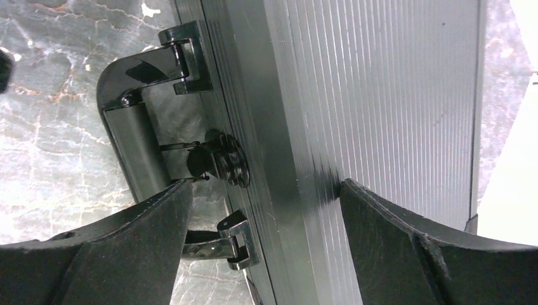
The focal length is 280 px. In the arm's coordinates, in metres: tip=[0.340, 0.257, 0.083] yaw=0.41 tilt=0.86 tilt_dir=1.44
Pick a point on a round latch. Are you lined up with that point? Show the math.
Round latch: at (218, 155)
Spot straight below the gripper: (264, 184)
Gap right in the picture ≈ -0.017 m
Gap up in the picture ≈ 0.014 m
Picture right, in the arm's axes = (cos(yaw), sin(yaw)) = (cos(0.41), sin(0.41)) = (0.917, 0.399)
Picture up, in the arm's axes = (-sin(yaw), cos(yaw)) = (-0.399, 0.917)
Move = gap right · picture right + gap up · picture up = -0.017 · (0.917, 0.399) + 0.014 · (-0.399, 0.917) = (-0.021, 0.006) m
Goal = tip + move = (0.340, 0.257) + (-0.021, 0.006) = (0.319, 0.263) m
Length of the move = √((-0.021)² + 0.006²) = 0.022 m
Lined up (within 0.02 m)? 0.022 ≥ 0.02, so no
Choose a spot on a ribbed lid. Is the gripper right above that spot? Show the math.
Ribbed lid: at (380, 95)
Spot straight below the gripper: (264, 184)
Gap right in the picture ≈ 0.066 m
Gap up in the picture ≈ 0.047 m
Picture right, in the arm's axes = (cos(yaw), sin(yaw)) = (cos(0.41), sin(0.41)) = (0.917, 0.399)
Picture up, in the arm's axes = (-sin(yaw), cos(yaw)) = (-0.399, 0.917)
Move = gap right · picture right + gap up · picture up = 0.066 · (0.917, 0.399) + 0.047 · (-0.399, 0.917) = (0.042, 0.069) m
Goal = tip + move = (0.340, 0.257) + (0.042, 0.069) = (0.382, 0.326) m
Length of the move = √(0.042² + 0.069²) = 0.081 m
Lined up (within 0.02 m)? 0.081 ≥ 0.02, so no
